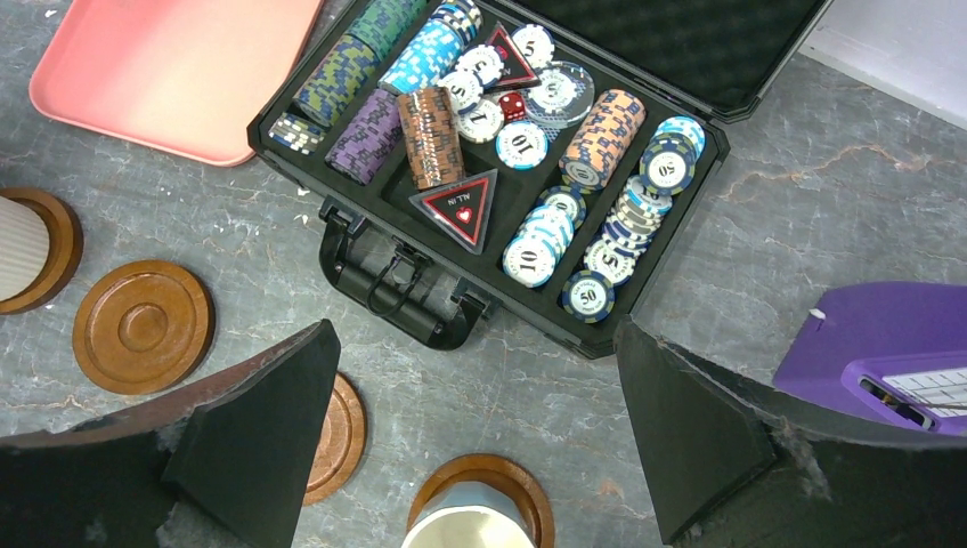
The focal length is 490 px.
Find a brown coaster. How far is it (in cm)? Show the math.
Pixel: (146, 313)
Edges: (74, 327), (213, 327)
Span in pixels = 213 - 74 = 139 px
Physical span ≈ 11.2 cm
Distance from the camera = focal length · physical span / span in pixels = 490 · 11.2 / 139 = 39.5 cm
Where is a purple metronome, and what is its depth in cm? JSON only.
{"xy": [875, 364], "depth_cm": 32.2}
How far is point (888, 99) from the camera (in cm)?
45.3
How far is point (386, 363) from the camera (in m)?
0.399
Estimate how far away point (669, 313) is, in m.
0.409
